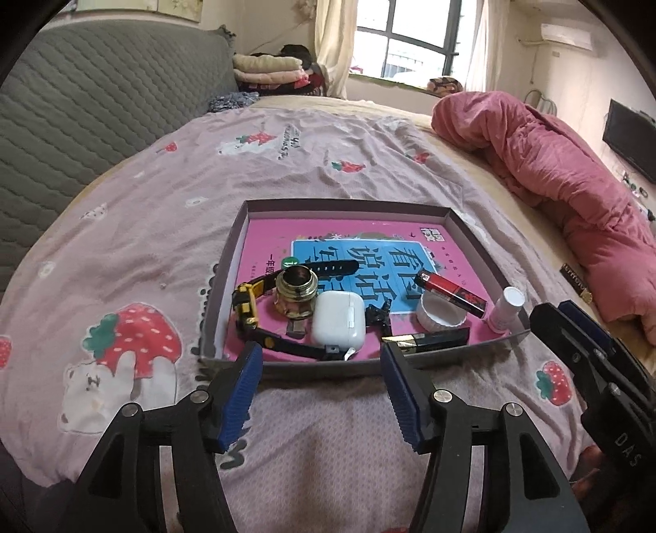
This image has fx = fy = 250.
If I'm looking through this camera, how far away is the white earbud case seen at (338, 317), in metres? About 0.202 metres.
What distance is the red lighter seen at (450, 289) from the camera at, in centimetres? About 22.2 centimetres.
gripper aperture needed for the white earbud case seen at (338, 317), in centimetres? About 4.2 centimetres.
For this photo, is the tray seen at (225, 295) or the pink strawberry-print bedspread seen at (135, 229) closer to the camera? The tray.
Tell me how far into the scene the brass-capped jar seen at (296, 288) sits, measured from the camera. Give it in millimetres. About 207 millimetres.
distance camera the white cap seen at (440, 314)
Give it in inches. About 8.7 inches.
